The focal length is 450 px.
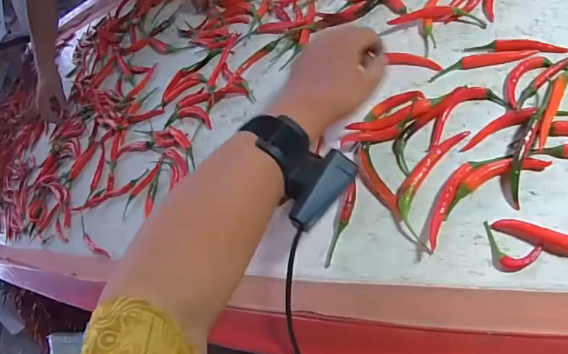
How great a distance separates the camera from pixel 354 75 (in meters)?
0.383

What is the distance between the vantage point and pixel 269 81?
0.540 m

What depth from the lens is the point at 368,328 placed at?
361 mm

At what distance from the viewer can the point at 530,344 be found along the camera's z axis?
0.287 meters

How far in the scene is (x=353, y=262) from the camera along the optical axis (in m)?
0.405

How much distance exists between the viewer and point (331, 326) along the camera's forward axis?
378 mm

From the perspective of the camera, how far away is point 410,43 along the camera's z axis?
45.4 cm

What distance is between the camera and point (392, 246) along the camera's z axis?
39.0 cm

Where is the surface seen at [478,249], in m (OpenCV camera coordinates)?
(0.163, 0.061, 0.349)

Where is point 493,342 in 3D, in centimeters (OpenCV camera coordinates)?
(15.9, 13.1, 30.4)

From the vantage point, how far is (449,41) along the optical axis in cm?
43.3
